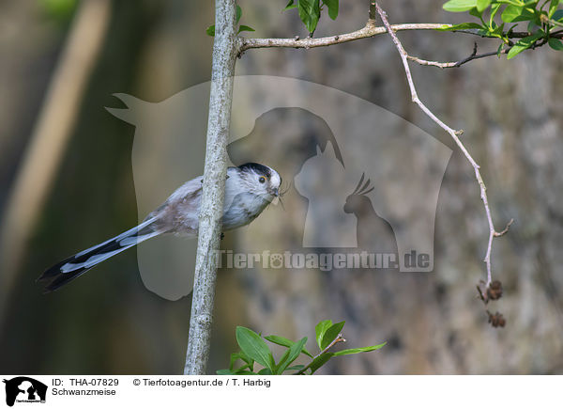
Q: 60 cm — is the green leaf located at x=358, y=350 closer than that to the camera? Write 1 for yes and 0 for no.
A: 1
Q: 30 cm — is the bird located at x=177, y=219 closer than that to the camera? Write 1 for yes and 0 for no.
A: 0
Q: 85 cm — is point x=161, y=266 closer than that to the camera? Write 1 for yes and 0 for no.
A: 1
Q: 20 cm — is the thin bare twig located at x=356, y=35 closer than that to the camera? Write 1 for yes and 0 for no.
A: 0
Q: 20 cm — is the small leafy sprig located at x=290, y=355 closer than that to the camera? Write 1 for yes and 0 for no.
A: 0
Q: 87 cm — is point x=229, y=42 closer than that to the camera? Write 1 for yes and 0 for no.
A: 1
